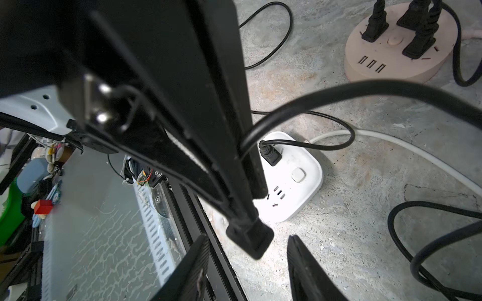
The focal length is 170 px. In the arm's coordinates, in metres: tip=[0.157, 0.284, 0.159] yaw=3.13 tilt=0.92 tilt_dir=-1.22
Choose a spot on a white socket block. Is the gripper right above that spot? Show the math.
White socket block: pixel (300, 187)
Going straight down, the gripper lands at: (245, 245)
Offset right in the image ≈ 0.017 m
Offset up in the image ≈ 0.048 m
Image right, in the arm's axes = (cos(yaw), sin(yaw)) = (cos(3.13), sin(3.13)) = (-1.000, 0.012)
Image up, in the arm's axes = (-sin(yaw), cos(yaw)) = (-0.012, -1.000)
Move = offset right × image right + offset up × image up = 0.017 × (-1.000, 0.012) + 0.048 × (-0.012, -1.000) = (-0.018, -0.048) m
New position = tip + move = (0.157, 0.284) + (-0.018, -0.048) = (0.139, 0.236) m
Distance to move = √((-0.018)² + (-0.048)²) = 0.051 m
Lined up (within 0.02 m)? 0.051 ≥ 0.02, so no
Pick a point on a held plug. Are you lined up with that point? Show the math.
Held plug: pixel (256, 243)
Going straight down, the gripper lands at: (245, 245)
Offset right in the image ≈ 0.008 m
Offset up in the image ≈ 0.001 m
Image right, in the arm's axes = (cos(yaw), sin(yaw)) = (cos(3.13), sin(3.13)) = (-1.000, 0.012)
Image up, in the arm's axes = (-sin(yaw), cos(yaw)) = (-0.012, -1.000)
Move = offset right × image right + offset up × image up = 0.008 × (-1.000, 0.012) + 0.001 × (-0.012, -1.000) = (-0.008, -0.001) m
New position = tip + move = (0.157, 0.284) + (-0.008, -0.001) = (0.149, 0.283) m
Distance to move = √((-0.008)² + (-0.001)²) = 0.008 m
Lined up (within 0.02 m)? 0.008 < 0.02, so yes
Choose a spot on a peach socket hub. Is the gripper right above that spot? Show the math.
Peach socket hub: pixel (396, 59)
Going straight down, the gripper lands at: (245, 245)
Offset right in the image ≈ 0.144 m
Offset up in the image ≈ 0.182 m
Image right, in the arm's axes = (cos(yaw), sin(yaw)) = (cos(3.13), sin(3.13)) = (-1.000, 0.012)
Image up, in the arm's axes = (-sin(yaw), cos(yaw)) = (-0.012, -1.000)
Move = offset right × image right + offset up × image up = 0.144 × (-1.000, 0.012) + 0.182 × (-0.012, -1.000) = (-0.146, -0.180) m
New position = tip + move = (0.157, 0.284) + (-0.146, -0.180) = (0.011, 0.104) m
Distance to move = √((-0.146)² + (-0.180)²) = 0.232 m
Lined up (within 0.02 m)? 0.232 ≥ 0.02, so no
